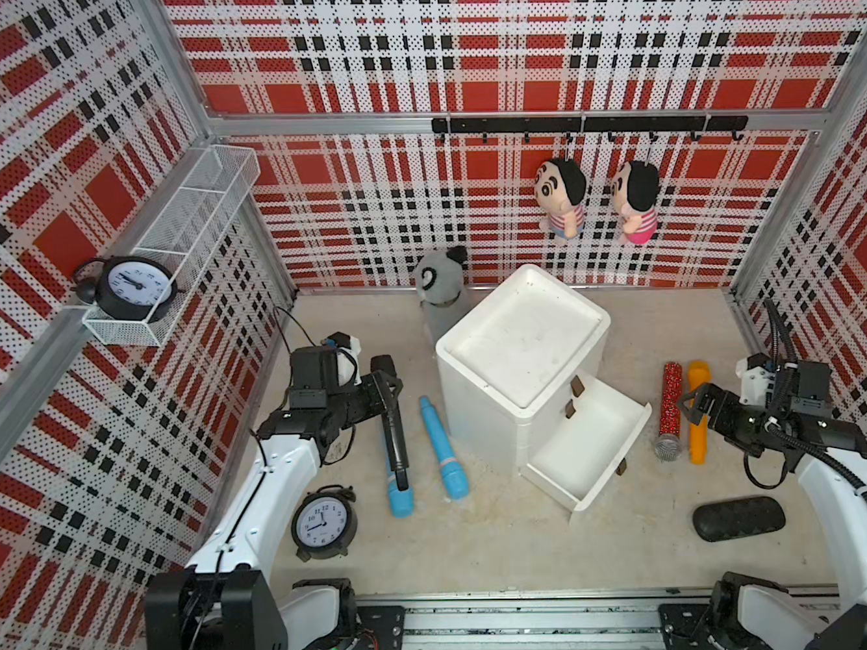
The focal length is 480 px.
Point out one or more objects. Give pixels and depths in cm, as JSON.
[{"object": "plush doll blue shorts", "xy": [560, 184], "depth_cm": 92.9}, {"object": "black alarm clock in basket", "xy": [136, 288], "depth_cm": 65.2}, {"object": "plush doll pink shorts", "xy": [636, 187], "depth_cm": 95.6}]
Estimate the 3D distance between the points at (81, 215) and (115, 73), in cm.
24.0
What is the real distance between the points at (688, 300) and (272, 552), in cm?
109.3
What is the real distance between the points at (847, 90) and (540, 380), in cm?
76.9
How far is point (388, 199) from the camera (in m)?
1.077
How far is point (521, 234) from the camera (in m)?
1.169
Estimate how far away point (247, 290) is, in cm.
110.2
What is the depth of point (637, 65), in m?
0.857
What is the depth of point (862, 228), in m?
0.862
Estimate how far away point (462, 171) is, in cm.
103.0
